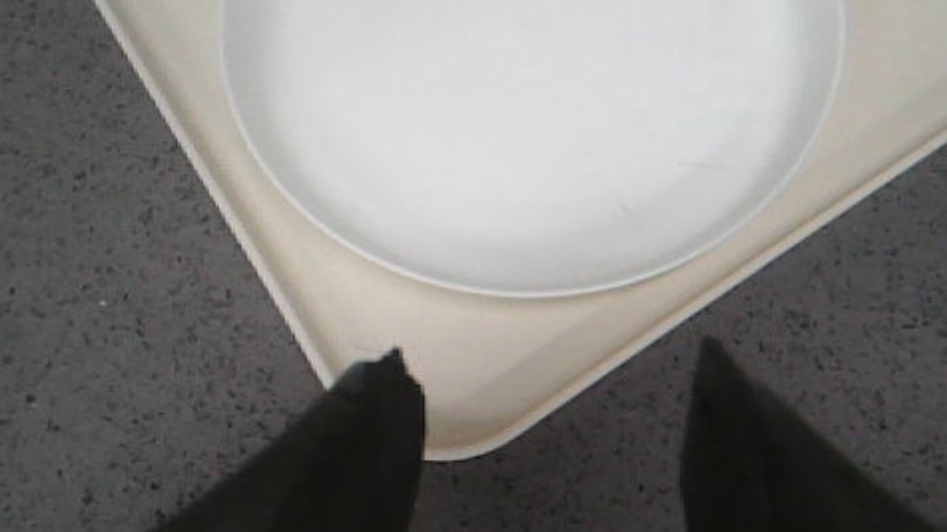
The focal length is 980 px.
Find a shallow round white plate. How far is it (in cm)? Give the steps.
Location: (535, 4)
Endpoints: (224, 35), (842, 35)
Apparent span = 842 - 224 = 618 px
True span ≈ 18.4 cm
Distance = focal length · true span / apparent span = 980 · 18.4 / 618 = 29.2 cm
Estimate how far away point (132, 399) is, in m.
0.267
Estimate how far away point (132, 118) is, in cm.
30.0
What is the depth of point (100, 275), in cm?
28.0
